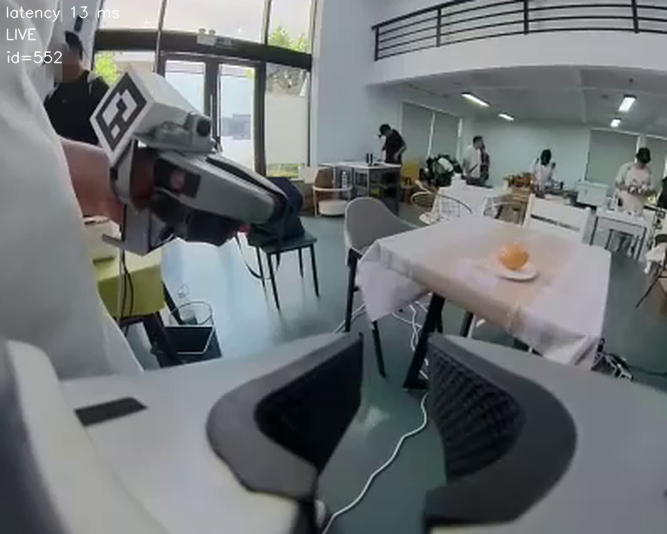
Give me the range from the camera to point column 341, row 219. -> Looks like 374 cm.
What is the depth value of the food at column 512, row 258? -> Around 60 cm.
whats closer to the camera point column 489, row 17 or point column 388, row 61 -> point column 489, row 17
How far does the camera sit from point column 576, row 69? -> Looks like 160 cm.
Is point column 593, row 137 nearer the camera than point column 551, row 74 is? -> no
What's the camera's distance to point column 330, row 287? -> Point column 330, row 287 sits about 210 cm away.
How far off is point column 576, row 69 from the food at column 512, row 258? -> The distance is about 358 cm.
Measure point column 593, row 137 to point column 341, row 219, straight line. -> Estimated: 637 cm.
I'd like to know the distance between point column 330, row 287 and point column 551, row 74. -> 426 cm
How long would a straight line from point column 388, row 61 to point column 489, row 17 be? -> Somewhere around 205 cm.
